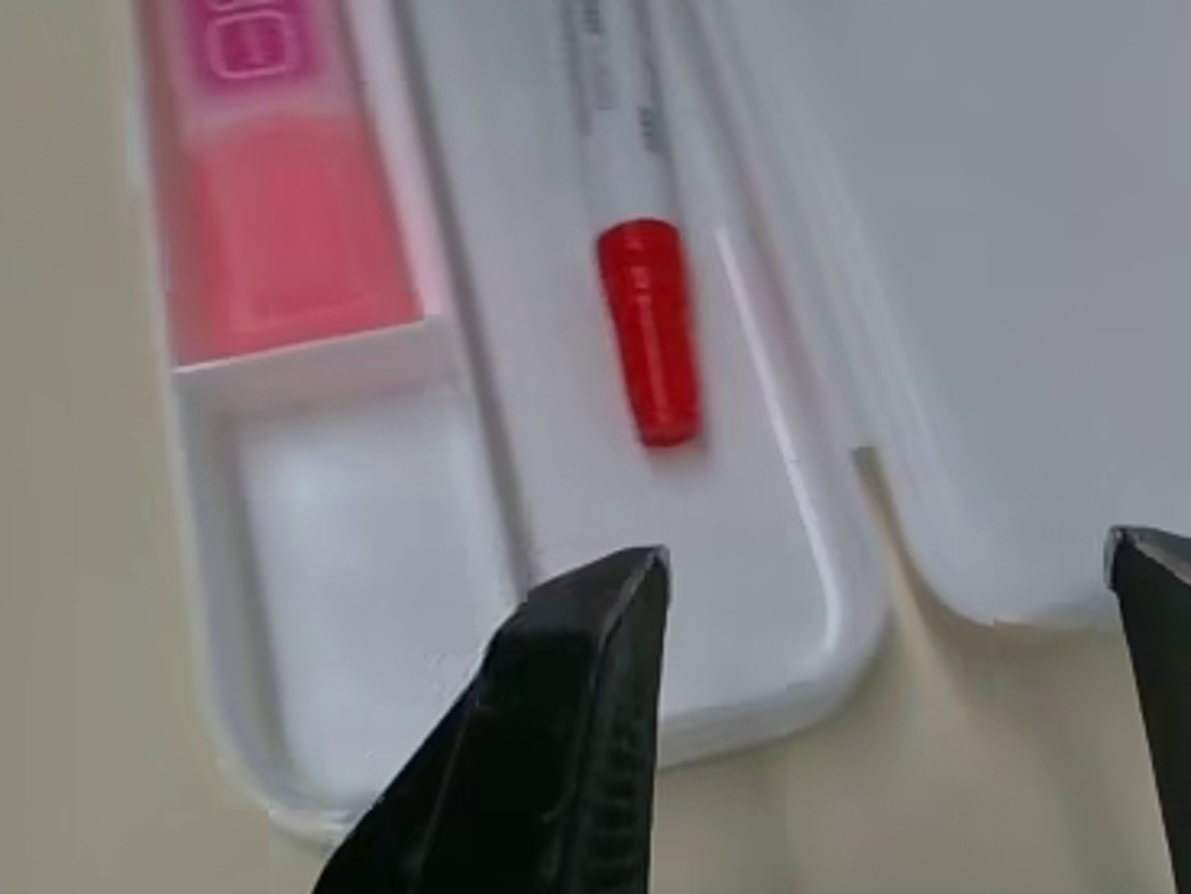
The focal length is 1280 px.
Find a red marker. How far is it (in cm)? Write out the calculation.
Position in the image: (610, 59)
Opposite edges: (573, 107), (659, 94)
Apparent size = √((659 - 573)² + (107 - 94)²) = 87 px
Real size ≈ 1.4 cm
Depth = focal length × real size / apparent size = 1280 × 1.4 / 87 = 20.6 cm
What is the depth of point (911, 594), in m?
0.184
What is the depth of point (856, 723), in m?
0.177
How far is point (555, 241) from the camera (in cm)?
19.8
